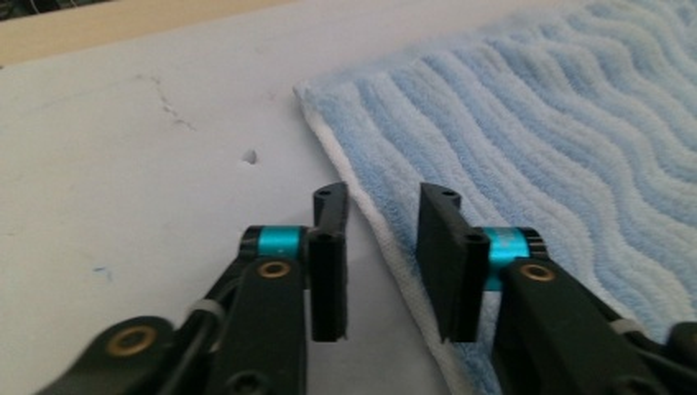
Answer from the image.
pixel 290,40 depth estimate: 16.9 cm
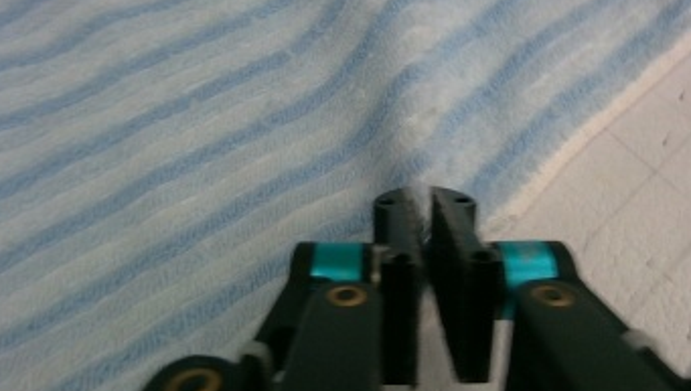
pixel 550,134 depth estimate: 12.6 cm
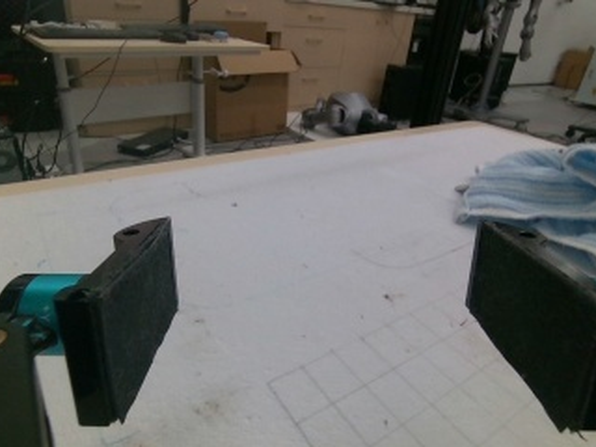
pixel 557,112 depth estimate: 358.9 cm
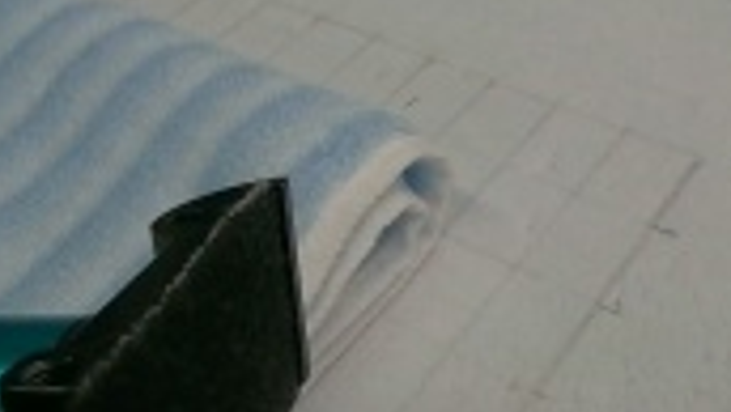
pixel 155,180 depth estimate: 21.0 cm
